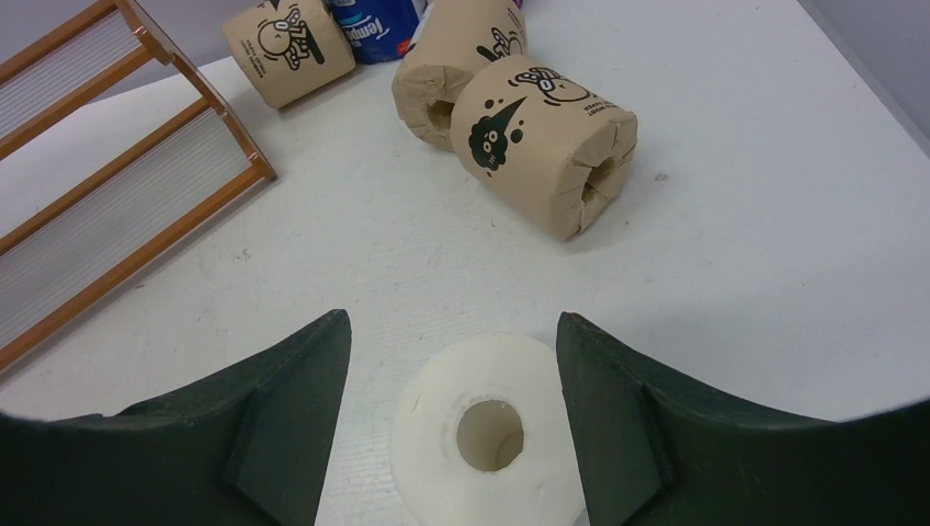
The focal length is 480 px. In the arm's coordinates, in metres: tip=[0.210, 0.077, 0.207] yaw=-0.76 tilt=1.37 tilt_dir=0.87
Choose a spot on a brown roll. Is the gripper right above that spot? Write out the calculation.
Brown roll: pixel (473, 30)
Spot straight below the gripper: (509, 396)
Error right in the image: about -0.016 m
Error up in the image: about 0.302 m
Image right, in the arm's axes = (cos(yaw), sin(yaw)) = (cos(-0.76), sin(-0.76)) = (0.725, -0.689)
Image up, in the arm's axes = (-sin(yaw), cos(yaw)) = (0.689, 0.725)
Move = error right * image right + error up * image up = -0.016 * (0.725, -0.689) + 0.302 * (0.689, 0.725) = (0.196, 0.230) m
Target = tip + move = (0.210, 0.077) + (0.196, 0.230) = (0.406, 0.307) m
Length of the move = sqrt(0.196^2 + 0.230^2) = 0.302 m
Lined up (within 0.02 m)? 0.302 >= 0.02, so no
